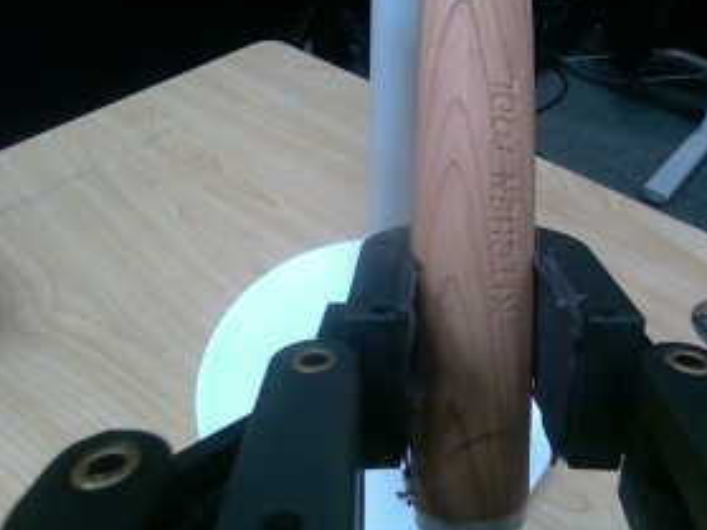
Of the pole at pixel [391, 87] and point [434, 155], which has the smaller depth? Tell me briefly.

Closer: point [434, 155]

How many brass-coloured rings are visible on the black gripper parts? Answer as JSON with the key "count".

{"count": 3}

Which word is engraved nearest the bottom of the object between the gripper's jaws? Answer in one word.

KITCHEN

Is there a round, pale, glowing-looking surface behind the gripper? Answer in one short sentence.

Yes, a round, pale surface is behind the gripper.

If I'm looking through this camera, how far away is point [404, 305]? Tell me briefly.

About 0.080 m from the camera.

